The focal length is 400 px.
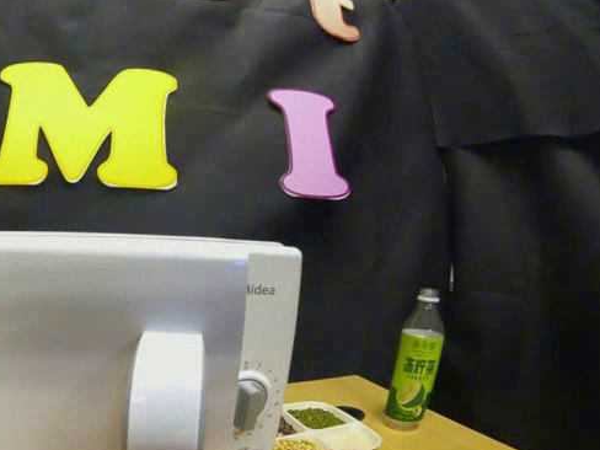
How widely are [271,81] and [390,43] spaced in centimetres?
55.6

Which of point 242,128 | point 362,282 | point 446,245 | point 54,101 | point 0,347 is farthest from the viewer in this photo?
point 446,245

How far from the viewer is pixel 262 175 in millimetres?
797

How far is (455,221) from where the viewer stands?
1.077m

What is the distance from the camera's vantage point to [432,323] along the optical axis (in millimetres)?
509

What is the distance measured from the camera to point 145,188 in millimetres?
666

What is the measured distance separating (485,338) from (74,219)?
3.314 feet

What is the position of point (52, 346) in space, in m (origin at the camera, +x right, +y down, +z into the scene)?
(-0.073, 0.040, 0.095)

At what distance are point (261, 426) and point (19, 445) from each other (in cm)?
19.4

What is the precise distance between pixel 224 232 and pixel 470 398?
0.818 metres

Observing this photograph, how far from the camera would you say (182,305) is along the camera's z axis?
109 millimetres

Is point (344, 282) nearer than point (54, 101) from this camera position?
No

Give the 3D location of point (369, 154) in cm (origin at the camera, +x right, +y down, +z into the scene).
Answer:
(18.1, -20.1, 96.9)

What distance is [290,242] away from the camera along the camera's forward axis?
2.654 ft

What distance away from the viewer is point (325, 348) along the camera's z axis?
83.1 centimetres

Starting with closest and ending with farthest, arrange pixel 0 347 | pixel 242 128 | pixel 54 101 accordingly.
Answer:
pixel 0 347 < pixel 54 101 < pixel 242 128

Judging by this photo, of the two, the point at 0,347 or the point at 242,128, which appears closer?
the point at 0,347

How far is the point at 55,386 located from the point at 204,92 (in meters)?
0.771

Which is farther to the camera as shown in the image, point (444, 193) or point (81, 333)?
point (444, 193)

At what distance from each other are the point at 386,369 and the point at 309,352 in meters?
0.267

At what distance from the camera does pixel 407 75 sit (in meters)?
1.129

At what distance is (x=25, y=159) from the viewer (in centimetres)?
54.7

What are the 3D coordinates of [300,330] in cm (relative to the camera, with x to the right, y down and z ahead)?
(0.7, 24.5, 79.9)
